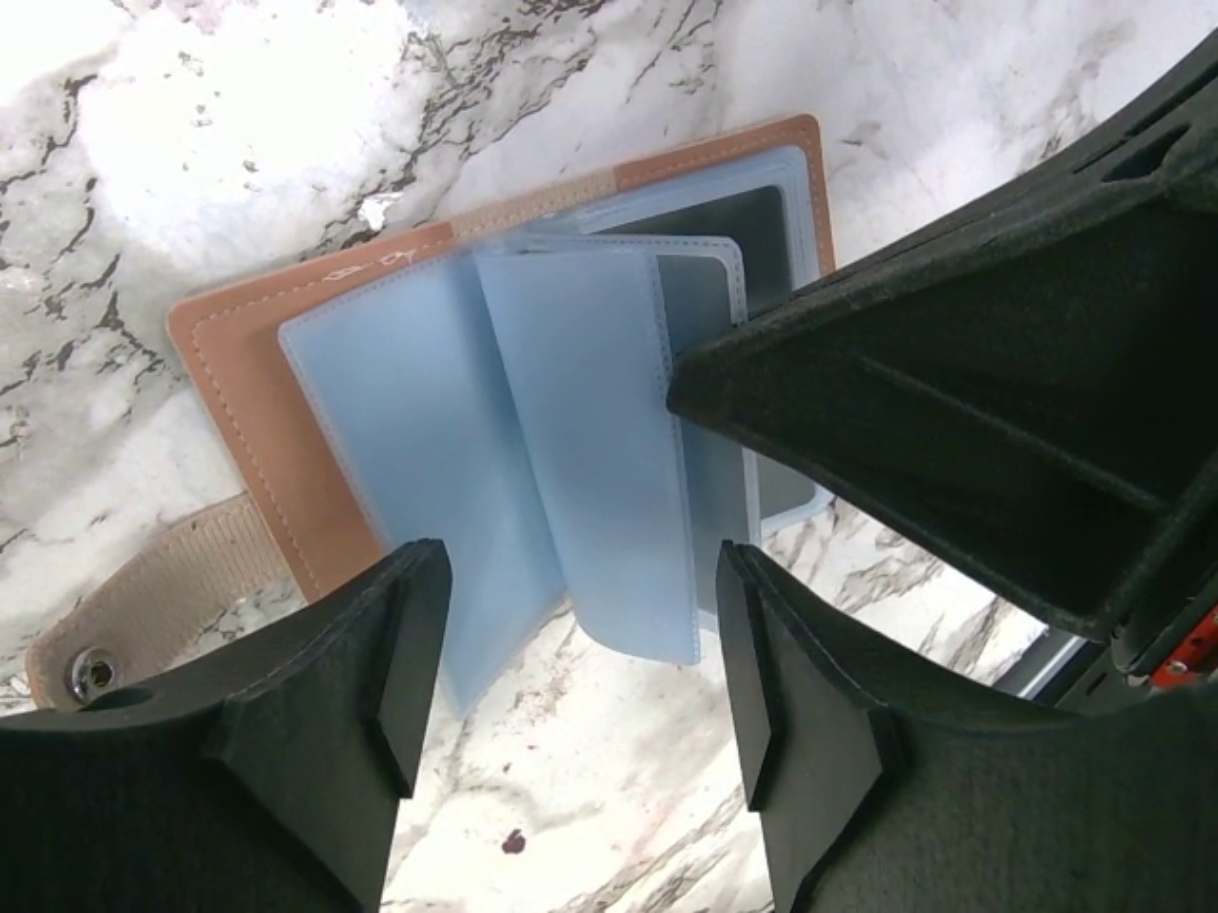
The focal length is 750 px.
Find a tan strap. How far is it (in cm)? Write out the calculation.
Position in the image: (217, 556)
Endpoints: (120, 569), (182, 651)
Size in the image = sqrt((182 - 120)**2 + (651 - 569)**2) = 103 px
Actual size ~ 2.1 cm
Depth = focal length * actual size / size in the image = 750 * 2.1 / 103 = 15.3 cm
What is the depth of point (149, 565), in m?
0.149
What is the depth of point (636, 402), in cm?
14.7
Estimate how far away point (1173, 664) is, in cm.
9.9
